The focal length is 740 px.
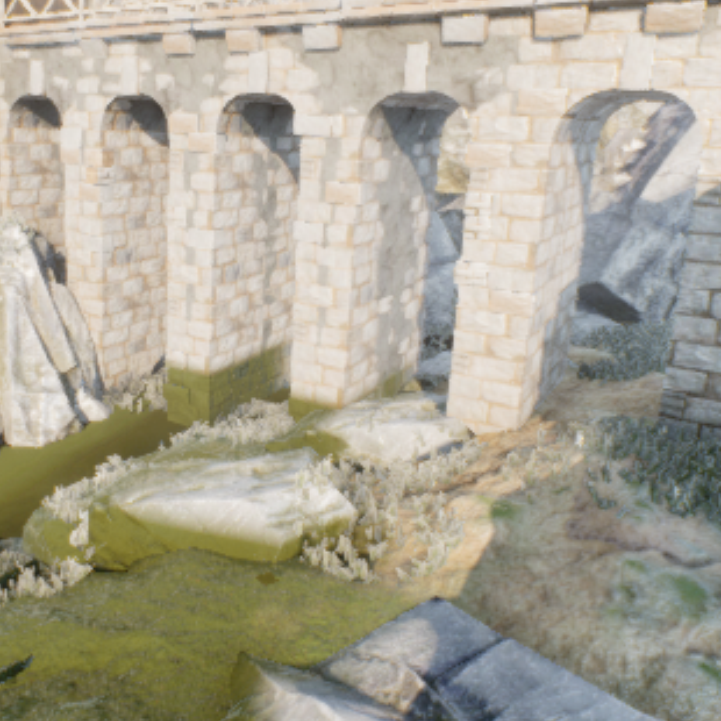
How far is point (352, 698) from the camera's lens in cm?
712

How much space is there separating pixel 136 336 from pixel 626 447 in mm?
10900

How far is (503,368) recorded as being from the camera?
12536mm

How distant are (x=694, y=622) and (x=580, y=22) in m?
7.56

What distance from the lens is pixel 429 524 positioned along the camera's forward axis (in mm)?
10011

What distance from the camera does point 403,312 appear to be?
15.9m

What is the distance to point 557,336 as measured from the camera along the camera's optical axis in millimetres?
14635

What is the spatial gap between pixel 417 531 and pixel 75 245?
10335mm

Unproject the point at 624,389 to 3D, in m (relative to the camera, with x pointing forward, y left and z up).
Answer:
(14.08, -4.37, -0.42)

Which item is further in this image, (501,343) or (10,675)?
(501,343)

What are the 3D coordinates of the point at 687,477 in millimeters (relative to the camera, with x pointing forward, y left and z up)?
(10643, -4003, -1426)

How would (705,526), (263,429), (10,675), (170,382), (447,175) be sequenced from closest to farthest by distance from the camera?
(10,675) → (705,526) → (263,429) → (170,382) → (447,175)

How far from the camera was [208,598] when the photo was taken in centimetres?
848

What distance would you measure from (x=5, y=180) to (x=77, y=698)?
43.1 feet

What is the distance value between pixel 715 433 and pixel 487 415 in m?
3.08

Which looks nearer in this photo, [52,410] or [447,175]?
[52,410]

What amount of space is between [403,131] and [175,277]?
5.32m

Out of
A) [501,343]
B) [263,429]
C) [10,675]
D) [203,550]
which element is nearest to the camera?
[10,675]

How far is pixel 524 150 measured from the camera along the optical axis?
454 inches

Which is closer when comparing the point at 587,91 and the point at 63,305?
the point at 587,91

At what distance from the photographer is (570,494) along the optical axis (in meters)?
10.4

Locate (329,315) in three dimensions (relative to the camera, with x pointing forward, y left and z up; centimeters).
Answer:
(1358, 65, 86)

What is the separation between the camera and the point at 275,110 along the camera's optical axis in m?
15.1
